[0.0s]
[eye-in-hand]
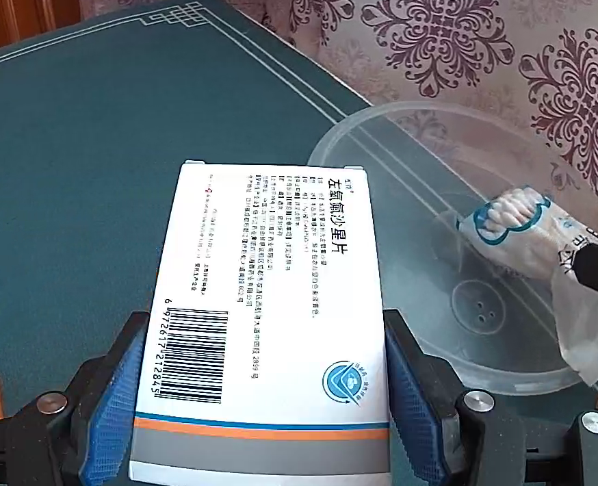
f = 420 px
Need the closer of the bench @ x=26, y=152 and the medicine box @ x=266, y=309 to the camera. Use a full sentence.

When the bench @ x=26, y=152 and the medicine box @ x=266, y=309 are compared by distance to the camera, the closer is the medicine box.

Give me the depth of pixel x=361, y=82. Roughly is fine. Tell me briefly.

Looking through the camera, pixel x=361, y=82 is about 38 cm away.

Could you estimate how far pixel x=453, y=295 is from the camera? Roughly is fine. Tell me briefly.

Measured from the camera, pixel x=453, y=295 is 24 cm away.

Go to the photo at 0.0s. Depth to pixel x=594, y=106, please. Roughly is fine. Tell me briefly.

The camera sees pixel x=594, y=106 at a depth of 25 cm.

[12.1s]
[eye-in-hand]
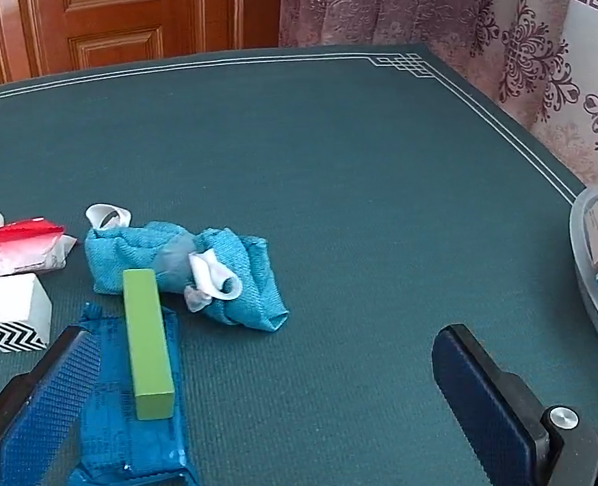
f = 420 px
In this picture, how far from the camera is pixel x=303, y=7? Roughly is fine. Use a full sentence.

As far as I can tell, pixel x=303, y=7 is 54 cm from the camera.

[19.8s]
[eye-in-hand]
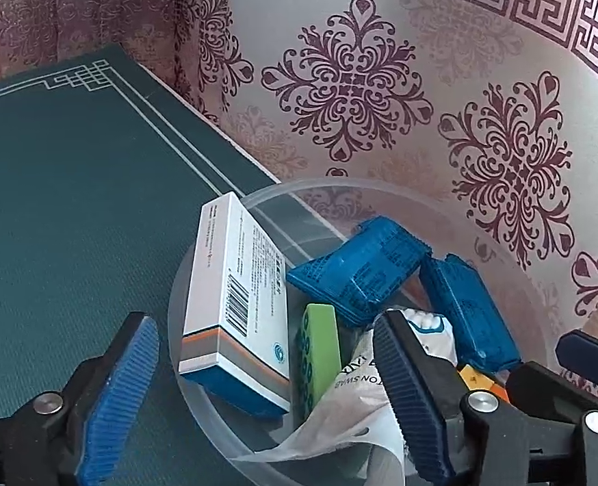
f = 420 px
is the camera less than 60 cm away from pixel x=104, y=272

Yes

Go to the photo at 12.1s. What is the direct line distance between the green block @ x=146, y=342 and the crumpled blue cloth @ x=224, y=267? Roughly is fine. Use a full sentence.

In the real scene, the green block @ x=146, y=342 and the crumpled blue cloth @ x=224, y=267 are separated by 4 cm, point to point.

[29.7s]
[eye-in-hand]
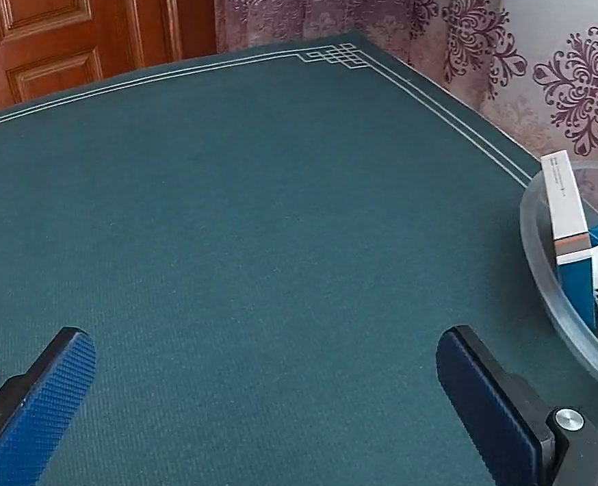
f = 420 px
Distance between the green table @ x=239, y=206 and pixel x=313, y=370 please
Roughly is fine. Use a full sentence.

The Euclidean distance from the green table @ x=239, y=206 to pixel x=313, y=370 measures 13 cm.

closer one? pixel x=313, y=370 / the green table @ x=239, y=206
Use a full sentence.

Between pixel x=313, y=370 and the green table @ x=239, y=206, the one more in the foreground is pixel x=313, y=370.

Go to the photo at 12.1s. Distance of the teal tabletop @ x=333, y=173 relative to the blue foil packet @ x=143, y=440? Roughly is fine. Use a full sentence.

Measured point to point, the blue foil packet @ x=143, y=440 and the teal tabletop @ x=333, y=173 are 24 cm apart.

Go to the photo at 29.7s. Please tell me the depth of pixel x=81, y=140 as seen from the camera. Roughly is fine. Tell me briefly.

The photo places pixel x=81, y=140 at a depth of 34 cm.

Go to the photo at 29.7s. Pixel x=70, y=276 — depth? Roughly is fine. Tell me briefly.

The distance between the lens and pixel x=70, y=276 is 23 cm.

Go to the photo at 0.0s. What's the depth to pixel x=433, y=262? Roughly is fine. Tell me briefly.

From the lens, pixel x=433, y=262 is about 25 cm away.

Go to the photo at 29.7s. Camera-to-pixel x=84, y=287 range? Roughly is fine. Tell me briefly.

The camera sees pixel x=84, y=287 at a depth of 23 cm.

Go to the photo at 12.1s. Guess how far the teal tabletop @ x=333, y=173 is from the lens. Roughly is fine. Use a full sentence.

The camera sees the teal tabletop @ x=333, y=173 at a depth of 32 cm.

